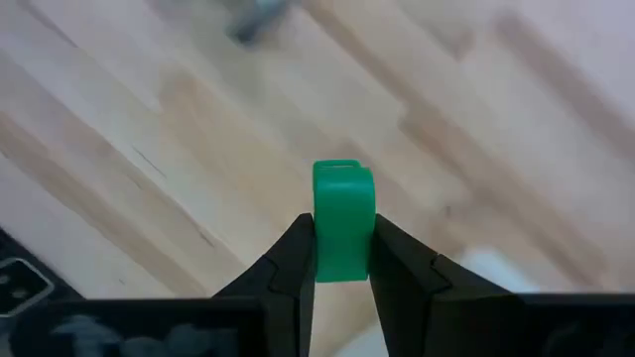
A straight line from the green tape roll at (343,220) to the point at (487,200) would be 0.182 m long.
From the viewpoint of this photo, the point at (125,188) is 0.272 m away.
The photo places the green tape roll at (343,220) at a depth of 0.094 m.
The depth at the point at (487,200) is 0.234 m.
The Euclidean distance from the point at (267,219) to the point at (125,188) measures 0.125 m.
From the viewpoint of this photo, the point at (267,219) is 0.261 m away.
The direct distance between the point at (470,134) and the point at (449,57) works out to 0.055 m.
